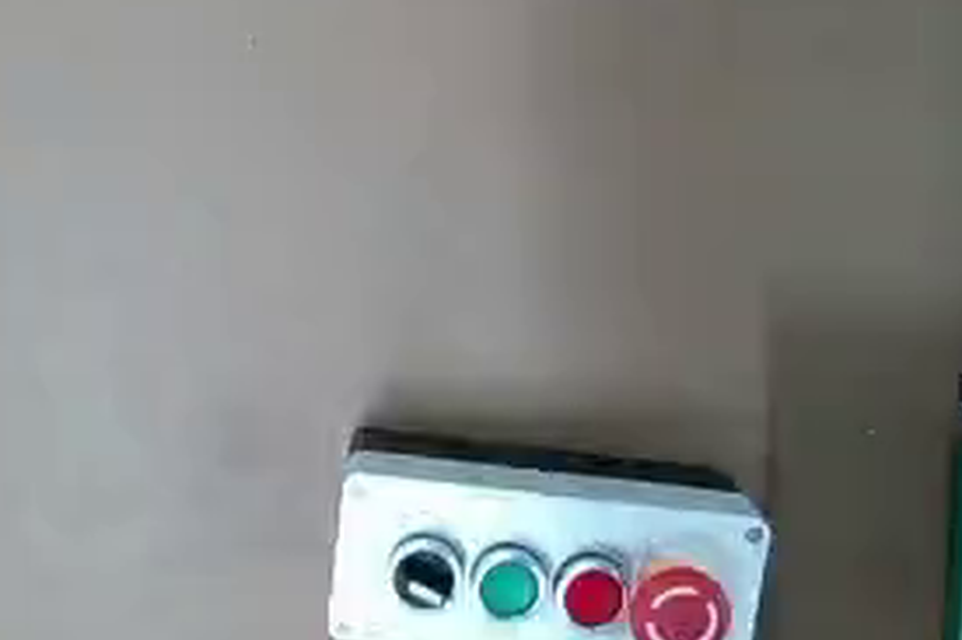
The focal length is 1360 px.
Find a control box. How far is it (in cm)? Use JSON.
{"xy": [547, 568], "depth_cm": 53.5}
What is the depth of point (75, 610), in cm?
61.2
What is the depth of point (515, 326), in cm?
58.9
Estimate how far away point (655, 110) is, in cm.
57.2
